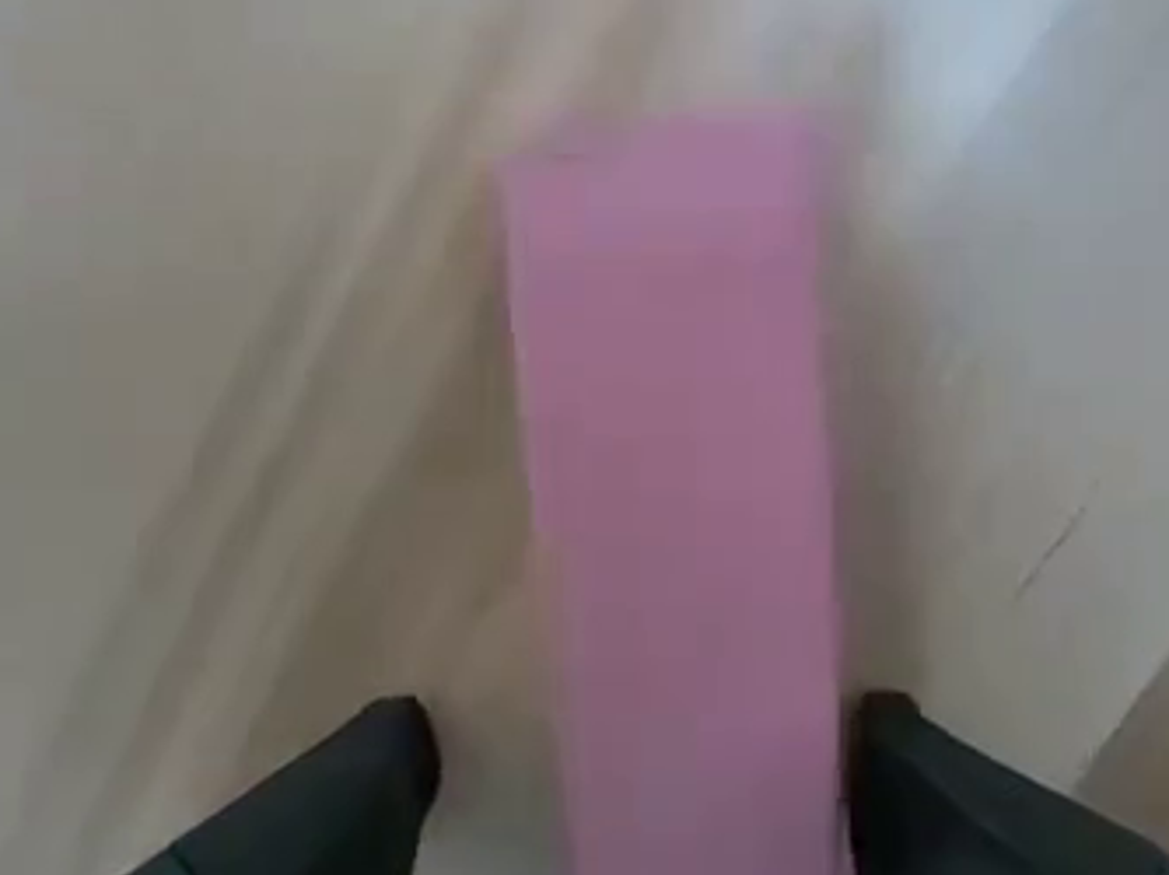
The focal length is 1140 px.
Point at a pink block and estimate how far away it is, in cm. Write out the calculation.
Location: (663, 211)
Edges: (553, 577), (829, 567)
Apparent size = √((829 - 553)² + (577 - 567)²) = 276 px
Physical size ≈ 2.1 cm
Distance from the camera = focal length · physical size / apparent size = 1140 · 2.1 / 276 = 8.7 cm
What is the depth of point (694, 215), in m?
0.080
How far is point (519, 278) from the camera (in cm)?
8.1
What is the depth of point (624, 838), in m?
0.092
